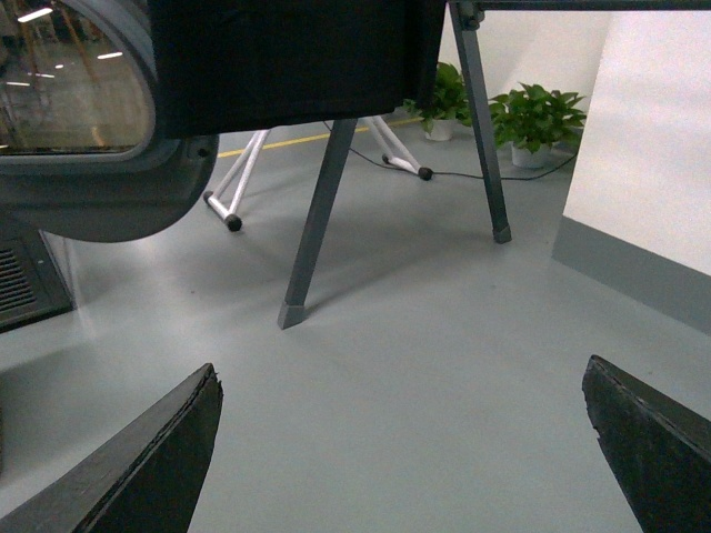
Would you say pixel 112,502 or pixel 608,450 is farther from the camera? Tell me briefly.
Answer:
Checking pixel 112,502 against pixel 608,450, the farther from the camera turns out to be pixel 608,450.
how far between pixel 161,490 and pixel 689,429
Use cm. Tell me briefly.
Answer:
distance from pixel 161,490 to pixel 689,429 is roughly 9.1 cm
Depth check: which is nearer the camera, pixel 197,405 or pixel 81,506? Tell me briefly.
Answer:
Comparing pixel 197,405 with pixel 81,506, the nearer to the camera is pixel 81,506.
what depth is pixel 689,429 at
Use cm. Tell me briefly.
Answer:
The estimated depth of pixel 689,429 from the camera is 7.4 cm.
How far off is pixel 161,490 from whoever took this picture (cm)? Tell me briefly.
Answer:
In camera coordinates, pixel 161,490 has a depth of 7.6 cm.
Now find how far pixel 197,405 is from pixel 608,450. Use cm. Tell me briefly.
Answer:
Going straight from pixel 608,450 to pixel 197,405 covers 8.4 cm.
